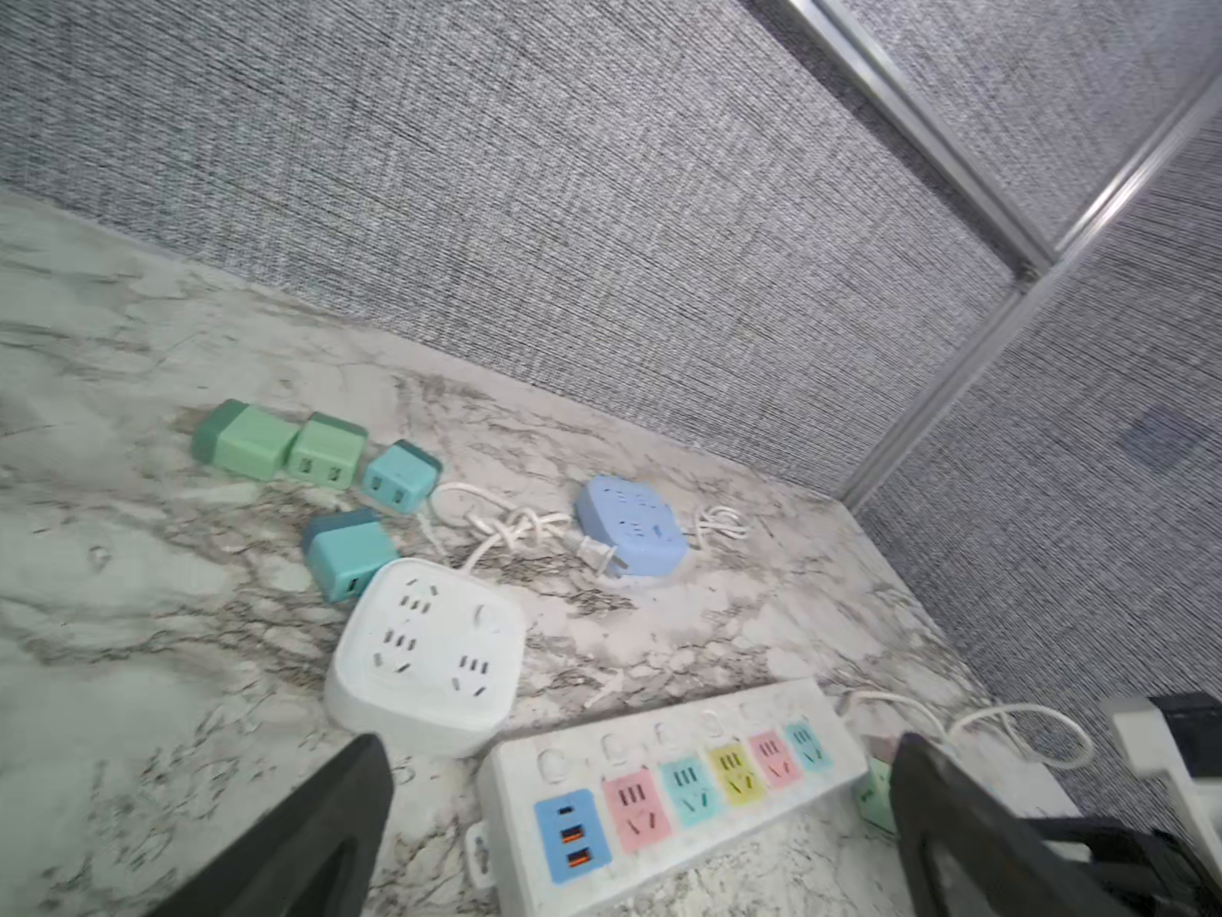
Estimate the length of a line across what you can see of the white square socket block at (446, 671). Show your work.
True size: about 9.4 cm
Endpoints: (345, 628), (513, 700)
Size in pixels = sqrt((513 - 345)^2 + (700 - 628)^2) = 183 px
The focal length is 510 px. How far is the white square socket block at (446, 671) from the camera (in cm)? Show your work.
Distance from the camera = focal length * true size / size in pixels = 510 * 9.4 / 183 = 26.2 cm
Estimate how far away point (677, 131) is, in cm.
55.6
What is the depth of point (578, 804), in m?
0.26
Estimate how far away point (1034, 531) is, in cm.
73.1
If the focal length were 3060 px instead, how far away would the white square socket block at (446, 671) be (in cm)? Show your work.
Distance from the camera = focal length * true size / size in pixels = 3060 * 9.4 / 183 = 157.2 cm
